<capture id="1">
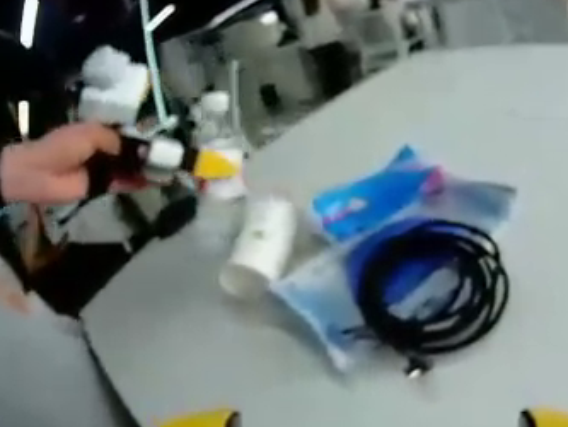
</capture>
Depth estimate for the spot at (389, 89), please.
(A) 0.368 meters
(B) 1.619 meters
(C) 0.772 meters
(C) 0.772 meters
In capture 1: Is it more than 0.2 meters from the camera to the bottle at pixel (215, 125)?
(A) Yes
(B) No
(A) Yes
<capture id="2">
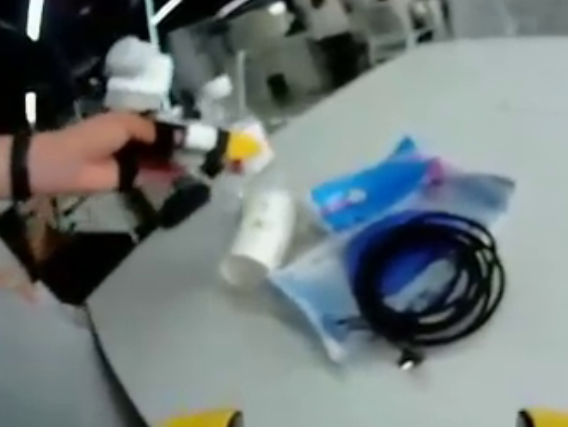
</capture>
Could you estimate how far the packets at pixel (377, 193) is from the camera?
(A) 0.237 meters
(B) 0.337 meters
(B) 0.337 meters
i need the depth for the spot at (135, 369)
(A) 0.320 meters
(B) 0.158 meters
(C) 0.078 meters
(A) 0.320 meters
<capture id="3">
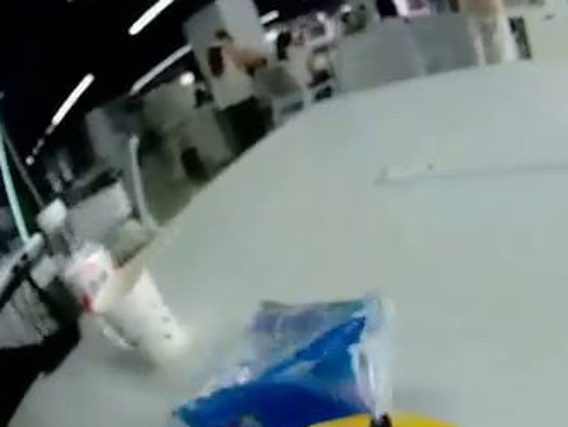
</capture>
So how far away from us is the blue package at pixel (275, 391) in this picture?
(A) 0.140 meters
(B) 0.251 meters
(A) 0.140 meters
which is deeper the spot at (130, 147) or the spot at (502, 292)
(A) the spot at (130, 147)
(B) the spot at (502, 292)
(A) the spot at (130, 147)
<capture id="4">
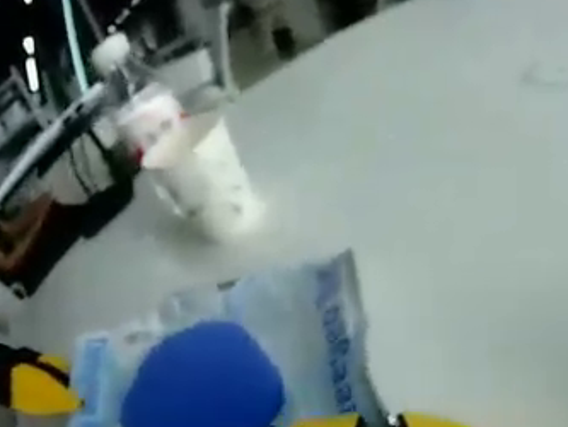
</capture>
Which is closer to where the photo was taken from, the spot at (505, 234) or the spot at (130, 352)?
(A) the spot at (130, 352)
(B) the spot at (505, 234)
(B) the spot at (505, 234)
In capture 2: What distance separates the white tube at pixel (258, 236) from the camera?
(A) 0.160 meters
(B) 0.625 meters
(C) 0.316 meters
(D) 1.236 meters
(C) 0.316 meters
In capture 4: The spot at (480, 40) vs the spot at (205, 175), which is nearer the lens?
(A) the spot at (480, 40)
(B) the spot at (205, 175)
(B) the spot at (205, 175)
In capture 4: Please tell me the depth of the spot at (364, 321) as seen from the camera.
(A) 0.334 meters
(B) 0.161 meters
(B) 0.161 meters
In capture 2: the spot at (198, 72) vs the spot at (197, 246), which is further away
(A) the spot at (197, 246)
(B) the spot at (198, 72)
(B) the spot at (198, 72)
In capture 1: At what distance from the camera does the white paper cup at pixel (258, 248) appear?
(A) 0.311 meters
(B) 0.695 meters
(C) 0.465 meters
(A) 0.311 meters
